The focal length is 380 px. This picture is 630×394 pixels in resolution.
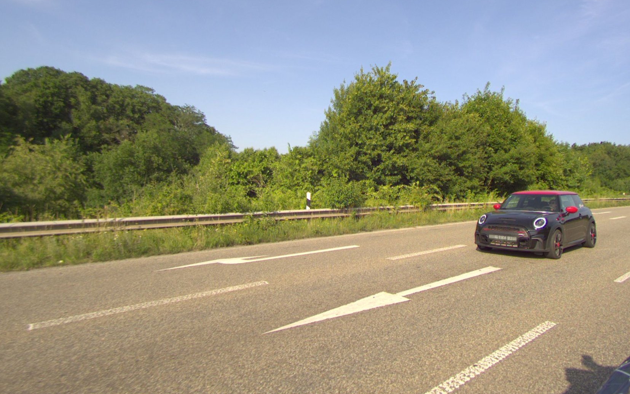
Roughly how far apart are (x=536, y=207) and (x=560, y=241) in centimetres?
97

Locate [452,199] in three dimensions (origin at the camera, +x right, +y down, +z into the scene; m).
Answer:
(7.51, 0.15, 20.46)

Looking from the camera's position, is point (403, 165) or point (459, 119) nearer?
point (403, 165)

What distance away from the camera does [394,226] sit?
13.8 meters

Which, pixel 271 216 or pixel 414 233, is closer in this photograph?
pixel 271 216

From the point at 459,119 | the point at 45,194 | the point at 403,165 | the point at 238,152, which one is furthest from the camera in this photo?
the point at 238,152

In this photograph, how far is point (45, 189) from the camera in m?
38.9

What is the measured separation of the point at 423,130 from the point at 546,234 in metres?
14.4

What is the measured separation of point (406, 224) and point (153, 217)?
356 inches

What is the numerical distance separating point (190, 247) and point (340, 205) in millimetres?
5668

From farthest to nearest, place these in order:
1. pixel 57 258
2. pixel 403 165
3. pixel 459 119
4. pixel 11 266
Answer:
pixel 459 119 → pixel 403 165 → pixel 57 258 → pixel 11 266

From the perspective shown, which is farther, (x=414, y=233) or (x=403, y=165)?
(x=403, y=165)

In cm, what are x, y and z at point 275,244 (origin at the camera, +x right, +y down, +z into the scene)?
(-101, 118, 980)

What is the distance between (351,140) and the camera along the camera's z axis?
20.2m

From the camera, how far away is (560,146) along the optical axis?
33.9 m

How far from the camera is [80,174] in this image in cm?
4903

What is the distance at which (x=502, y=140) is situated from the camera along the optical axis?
24.8 metres

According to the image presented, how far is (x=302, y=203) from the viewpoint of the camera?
13.4 meters

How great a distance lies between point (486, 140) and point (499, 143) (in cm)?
140

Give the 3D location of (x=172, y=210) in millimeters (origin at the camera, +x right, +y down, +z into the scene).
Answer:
(-4107, 366, 11048)

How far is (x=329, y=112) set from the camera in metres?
23.9

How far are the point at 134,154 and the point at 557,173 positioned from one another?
125ft

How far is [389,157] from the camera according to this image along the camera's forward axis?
1975 cm
